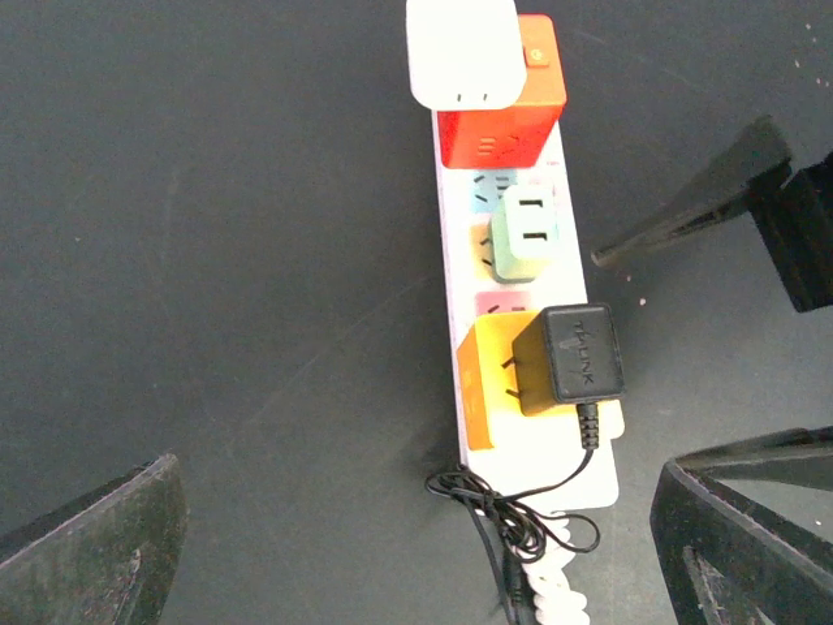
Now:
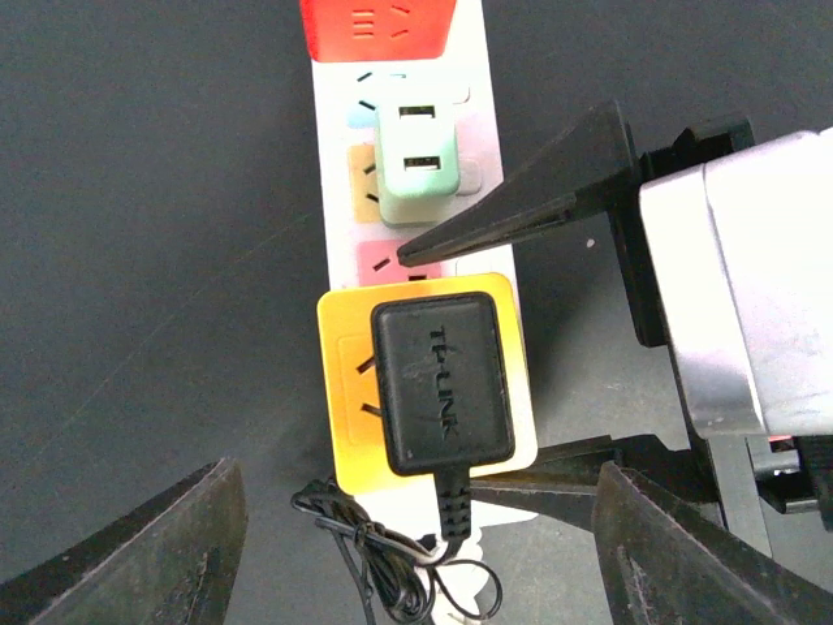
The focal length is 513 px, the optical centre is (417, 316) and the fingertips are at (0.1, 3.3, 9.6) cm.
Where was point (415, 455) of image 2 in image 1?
[570, 392]
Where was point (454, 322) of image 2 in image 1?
[588, 318]
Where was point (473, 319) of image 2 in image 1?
[599, 317]
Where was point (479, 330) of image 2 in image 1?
[603, 323]
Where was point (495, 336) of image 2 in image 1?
[611, 328]
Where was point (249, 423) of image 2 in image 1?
[385, 429]
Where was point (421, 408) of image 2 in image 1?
[571, 366]
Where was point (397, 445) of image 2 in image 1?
[559, 385]
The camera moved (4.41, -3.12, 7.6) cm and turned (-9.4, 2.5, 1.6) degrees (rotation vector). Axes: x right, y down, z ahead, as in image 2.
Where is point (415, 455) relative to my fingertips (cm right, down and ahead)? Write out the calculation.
Match in image 1: (570, 392)
Lens distortion: small
Corrected for the turn = (570, 392) rotated by (9.4, -2.5, -1.6) degrees = (545, 303)
Parallax in y = 303 - 455 = -152 px
Pixels from centre = 303 - 316 = -13 px
Depth = (focal length · move down - pixels from centre · move ahead) / parallax = (513 · (-3.12) - (-13) · 7.6) / (-152) = (-1600.56 - (-98.8)) / (-152) = -1501.76 / (-152) = 9.9 cm
Right of the camera = (x - centre x) · depth / focal length = (415 - 417) · 9.9 / 513 = 0.0 cm
Down from the camera = (y - centre y) · depth / focal length = (455 - 316) · 9.9 / 513 = 2.7 cm
Offset = (right, down, depth) - fingertips = (0.0, 2.7, 9.9) - (0.1, 3.3, 9.6) = (-0.1, -0.6, 0.3) cm
Between the fingers? maybe
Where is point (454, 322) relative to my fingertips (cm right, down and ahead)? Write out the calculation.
Match in image 1: (588, 318)
Lens distortion: small
Corrected for the turn = (588, 318) rotated by (9.4, -2.5, -1.6) degrees = (564, 229)
Parallax in x = 564 - 454 = 110 px
Pixels from centre = 564 - 417 = 147 px
Depth = (focal length · move right - pixels from centre · move ahead) / parallax = (513 · 4.41 - 147 · 7.6) / 110 = (2262.33 - 1117.2) / 110 = 1145.13 / 110 = 10.4 cm
Right of the camera = (x - centre x) · depth / focal length = (454 - 417) · 10.4 / 513 = 0.8 cm
Down from the camera = (y - centre y) · depth / focal length = (322 - 316) · 10.4 / 513 = 0.1 cm
Offset = (right, down, depth) - fingertips = (0.8, 0.1, 10.4) - (0.1, 3.3, 9.6) = (0.7, -3.2, 0.8) cm
Between the fingers? no
